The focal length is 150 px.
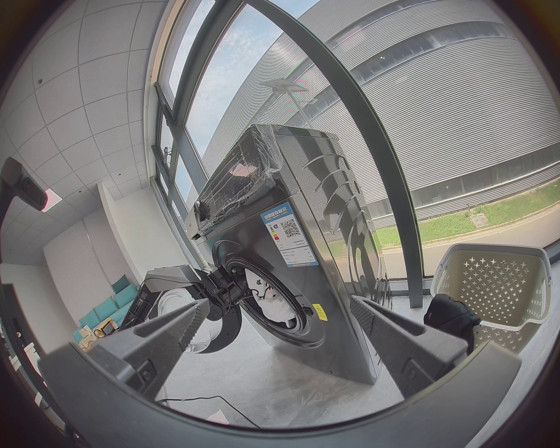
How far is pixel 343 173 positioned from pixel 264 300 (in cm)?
42.8

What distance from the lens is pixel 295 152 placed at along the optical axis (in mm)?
243

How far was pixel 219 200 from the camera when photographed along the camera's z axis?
1.028 ft

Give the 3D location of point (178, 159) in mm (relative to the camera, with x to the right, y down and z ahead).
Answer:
(-1678, -1066, 2093)

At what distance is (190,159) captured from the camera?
1.461 meters

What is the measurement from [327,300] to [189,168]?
5.908ft

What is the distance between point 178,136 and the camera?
4.612 ft

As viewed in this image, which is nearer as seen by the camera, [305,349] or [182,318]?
[182,318]

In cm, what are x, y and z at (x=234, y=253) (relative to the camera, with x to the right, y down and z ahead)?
(-13.2, 8.4, 42.2)

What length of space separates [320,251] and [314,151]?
20.5 centimetres

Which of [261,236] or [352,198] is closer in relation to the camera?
[261,236]

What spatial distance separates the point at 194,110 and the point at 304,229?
182.3cm

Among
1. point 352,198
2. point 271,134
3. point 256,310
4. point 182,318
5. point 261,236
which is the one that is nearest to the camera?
point 182,318

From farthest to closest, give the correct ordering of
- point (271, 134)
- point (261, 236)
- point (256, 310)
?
point (256, 310) > point (261, 236) > point (271, 134)

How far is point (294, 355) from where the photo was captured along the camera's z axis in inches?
22.04

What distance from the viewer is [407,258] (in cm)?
47.0

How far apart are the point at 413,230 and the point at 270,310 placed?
1.793 feet

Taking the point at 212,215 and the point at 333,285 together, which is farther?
the point at 212,215

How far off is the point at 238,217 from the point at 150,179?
15.741 ft

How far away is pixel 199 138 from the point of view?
4.461ft

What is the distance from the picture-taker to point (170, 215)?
3620 mm

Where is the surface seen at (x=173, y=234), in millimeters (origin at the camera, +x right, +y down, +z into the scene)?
(-2953, 274, 3673)

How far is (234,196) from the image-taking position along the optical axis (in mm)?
267
